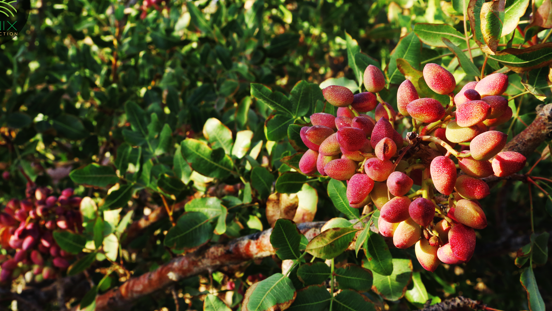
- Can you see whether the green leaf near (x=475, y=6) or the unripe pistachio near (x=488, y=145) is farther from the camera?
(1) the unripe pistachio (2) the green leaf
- (2) the green leaf
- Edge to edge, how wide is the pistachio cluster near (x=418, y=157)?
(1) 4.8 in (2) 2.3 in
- (1) 4.8 in
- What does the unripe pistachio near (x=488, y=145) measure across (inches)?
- 0.5 in
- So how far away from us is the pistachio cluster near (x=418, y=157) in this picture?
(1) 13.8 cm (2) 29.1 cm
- (2) 29.1 cm
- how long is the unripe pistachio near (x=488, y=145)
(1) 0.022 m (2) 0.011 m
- (1) 0.022 m
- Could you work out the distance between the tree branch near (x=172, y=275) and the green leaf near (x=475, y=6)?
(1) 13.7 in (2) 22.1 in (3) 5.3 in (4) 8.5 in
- (1) 13.7 in
